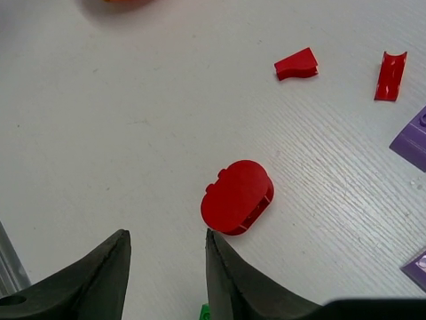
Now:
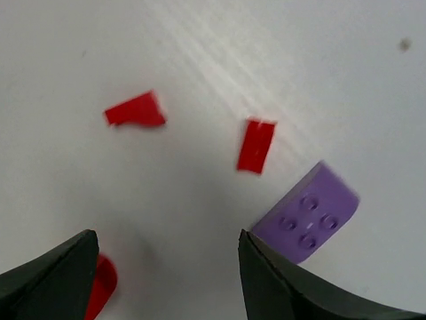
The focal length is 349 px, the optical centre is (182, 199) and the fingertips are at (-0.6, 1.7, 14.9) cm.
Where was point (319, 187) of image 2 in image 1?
out of view
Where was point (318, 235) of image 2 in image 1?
out of view
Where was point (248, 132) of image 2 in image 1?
[382, 67]
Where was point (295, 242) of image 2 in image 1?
out of view
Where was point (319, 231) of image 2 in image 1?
out of view
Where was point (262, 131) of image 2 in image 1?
[394, 65]
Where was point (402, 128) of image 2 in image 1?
out of view
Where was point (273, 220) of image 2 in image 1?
[414, 122]
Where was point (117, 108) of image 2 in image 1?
[283, 61]
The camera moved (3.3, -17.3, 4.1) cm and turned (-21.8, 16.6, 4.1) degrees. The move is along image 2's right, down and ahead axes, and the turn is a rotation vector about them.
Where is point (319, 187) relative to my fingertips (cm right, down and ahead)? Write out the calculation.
Match in image 1: out of view, so can't triangulate
Depth by eye ≈ 19.5 cm
Right of the camera = (x - centre x) × depth / focal length = (319 - 182) × 19.5 / 349 = 7.7 cm
Down from the camera = (y - centre y) × depth / focal length = (187 - 199) × 19.5 / 349 = -0.7 cm
Offset = (right, down, depth) - fingertips = (7.7, -0.7, 19.5) - (-0.6, 1.7, 14.9) = (8.3, -2.4, 4.6) cm
If I closed now, would that point be between the fingertips? no
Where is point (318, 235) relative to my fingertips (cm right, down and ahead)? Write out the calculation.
Match in image 1: out of view, so can't triangulate
Depth by eye ≈ 19.9 cm
Right of the camera = (x - centre x) × depth / focal length = (318 - 182) × 19.9 / 349 = 7.8 cm
Down from the camera = (y - centre y) × depth / focal length = (235 - 199) × 19.9 / 349 = 2.1 cm
Offset = (right, down, depth) - fingertips = (7.8, 2.1, 19.9) - (-0.6, 1.7, 14.9) = (8.4, 0.4, 5.0) cm
If I closed now, would that point be between the fingertips? no
